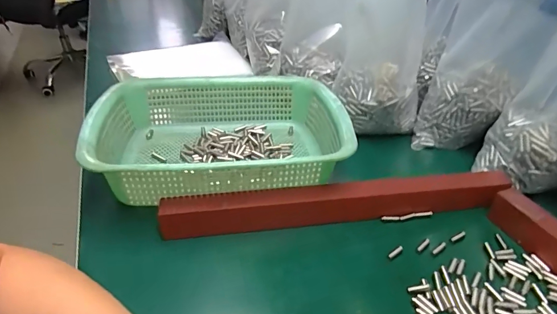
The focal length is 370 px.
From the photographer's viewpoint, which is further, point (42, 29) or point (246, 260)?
point (42, 29)

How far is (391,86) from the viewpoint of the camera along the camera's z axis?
0.547m

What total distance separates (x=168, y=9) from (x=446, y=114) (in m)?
1.393

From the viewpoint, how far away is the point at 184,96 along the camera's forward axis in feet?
2.259

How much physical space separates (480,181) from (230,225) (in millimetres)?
296

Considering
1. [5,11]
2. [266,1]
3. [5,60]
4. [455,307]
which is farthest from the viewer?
[5,60]

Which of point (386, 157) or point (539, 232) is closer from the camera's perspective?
point (539, 232)

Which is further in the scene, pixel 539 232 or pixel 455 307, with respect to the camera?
pixel 539 232

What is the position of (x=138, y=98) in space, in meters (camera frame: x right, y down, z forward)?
(-0.191, -0.080, 0.516)

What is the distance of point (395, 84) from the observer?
1.792 ft

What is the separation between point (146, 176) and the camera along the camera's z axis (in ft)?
1.238

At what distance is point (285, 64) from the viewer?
2.016 feet

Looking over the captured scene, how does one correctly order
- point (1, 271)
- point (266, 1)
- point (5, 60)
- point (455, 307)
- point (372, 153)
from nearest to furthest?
point (1, 271) < point (455, 307) < point (372, 153) < point (266, 1) < point (5, 60)

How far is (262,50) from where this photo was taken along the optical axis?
71.0 cm

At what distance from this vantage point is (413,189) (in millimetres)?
418

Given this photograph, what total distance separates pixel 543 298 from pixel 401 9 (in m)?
0.428

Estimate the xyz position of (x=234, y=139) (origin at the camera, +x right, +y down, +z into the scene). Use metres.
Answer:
(-0.063, -0.025, 0.541)

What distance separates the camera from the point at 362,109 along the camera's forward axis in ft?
1.767

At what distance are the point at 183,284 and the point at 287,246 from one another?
113 millimetres

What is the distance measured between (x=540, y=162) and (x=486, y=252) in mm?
133

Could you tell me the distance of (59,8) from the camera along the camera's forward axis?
2.058m

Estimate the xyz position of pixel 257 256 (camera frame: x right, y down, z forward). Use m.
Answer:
(-0.022, 0.104, 0.387)

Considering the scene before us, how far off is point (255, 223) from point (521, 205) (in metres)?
0.292
